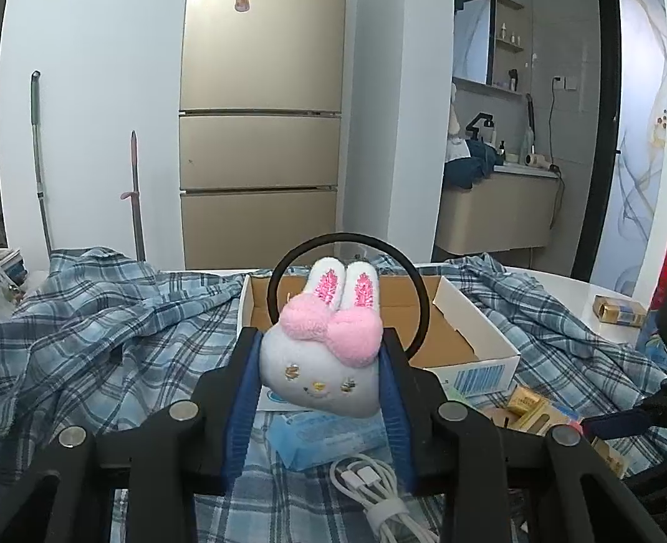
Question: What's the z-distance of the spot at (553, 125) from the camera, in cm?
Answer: Approx. 189.5 centimetres

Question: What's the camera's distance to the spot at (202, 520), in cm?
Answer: Approx. 18.4 centimetres

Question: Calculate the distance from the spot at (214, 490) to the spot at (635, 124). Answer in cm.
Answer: Approx. 222.5 centimetres

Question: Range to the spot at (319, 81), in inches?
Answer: Approx. 44.0 inches

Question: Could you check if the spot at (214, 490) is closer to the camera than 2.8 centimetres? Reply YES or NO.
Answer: NO

